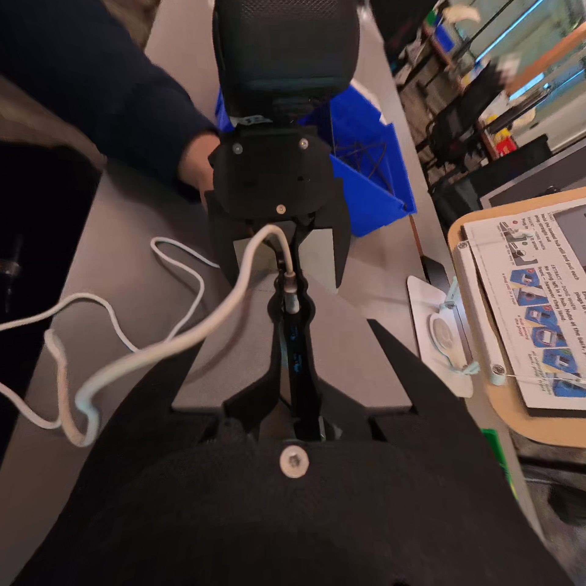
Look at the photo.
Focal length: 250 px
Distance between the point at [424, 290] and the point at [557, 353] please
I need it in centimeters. 23.7 centimeters.
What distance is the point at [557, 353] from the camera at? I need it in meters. 0.300 meters.
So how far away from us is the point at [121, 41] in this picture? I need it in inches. 8.1 inches.
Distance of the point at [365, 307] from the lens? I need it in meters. 0.392 meters.
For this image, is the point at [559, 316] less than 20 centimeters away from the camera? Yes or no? No.
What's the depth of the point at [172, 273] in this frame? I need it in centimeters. 23.8 centimeters.
